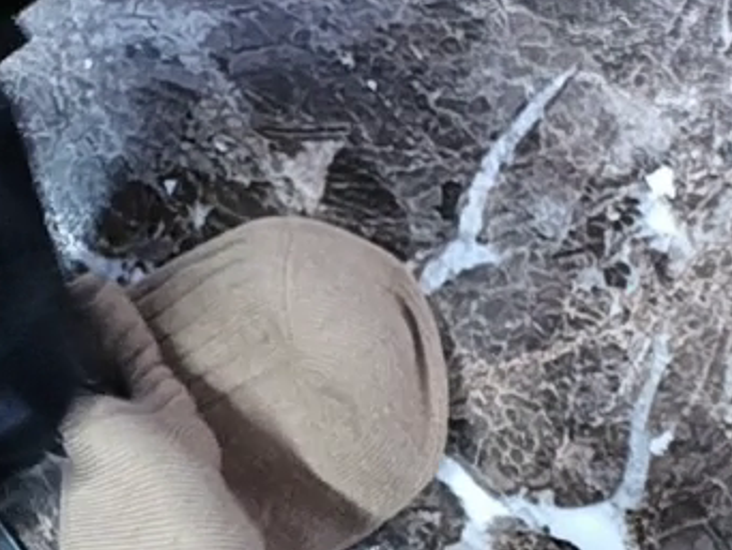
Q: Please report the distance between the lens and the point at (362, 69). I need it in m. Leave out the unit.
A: 0.169
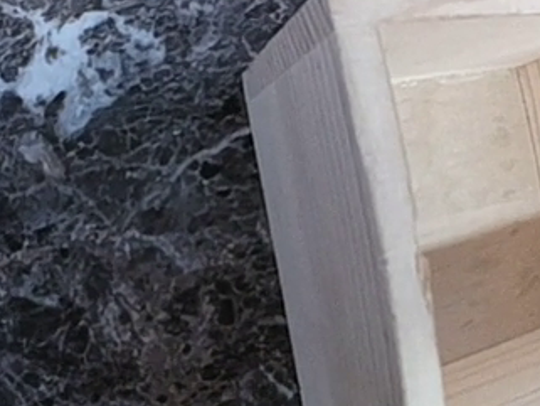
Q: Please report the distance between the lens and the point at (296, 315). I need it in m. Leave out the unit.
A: 0.120
